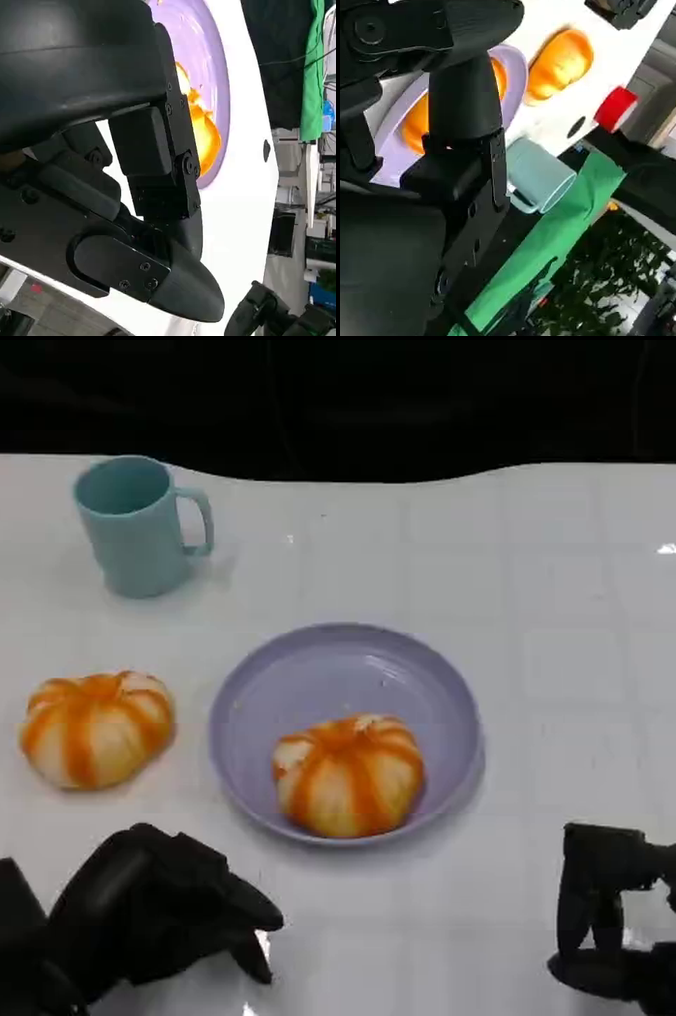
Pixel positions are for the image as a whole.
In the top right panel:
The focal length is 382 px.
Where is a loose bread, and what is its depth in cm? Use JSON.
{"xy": [560, 65], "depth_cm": 43.0}
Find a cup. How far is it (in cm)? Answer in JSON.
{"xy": [540, 176], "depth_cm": 55.1}
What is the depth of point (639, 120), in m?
2.273
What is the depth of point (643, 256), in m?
3.620
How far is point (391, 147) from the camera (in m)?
0.328
